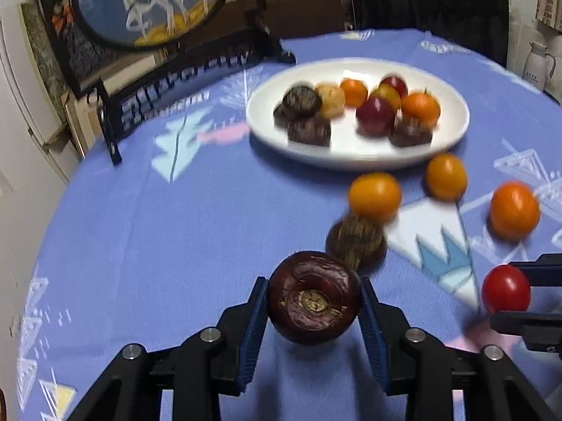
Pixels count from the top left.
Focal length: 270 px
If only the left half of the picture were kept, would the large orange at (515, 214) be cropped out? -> yes
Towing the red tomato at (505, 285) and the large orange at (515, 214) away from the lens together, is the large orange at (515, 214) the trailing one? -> no
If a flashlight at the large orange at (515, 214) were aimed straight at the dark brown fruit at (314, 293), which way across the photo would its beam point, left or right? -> left
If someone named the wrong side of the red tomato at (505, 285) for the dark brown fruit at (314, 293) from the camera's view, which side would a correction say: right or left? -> left
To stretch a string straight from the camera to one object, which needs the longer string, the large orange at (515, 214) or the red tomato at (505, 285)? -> the large orange
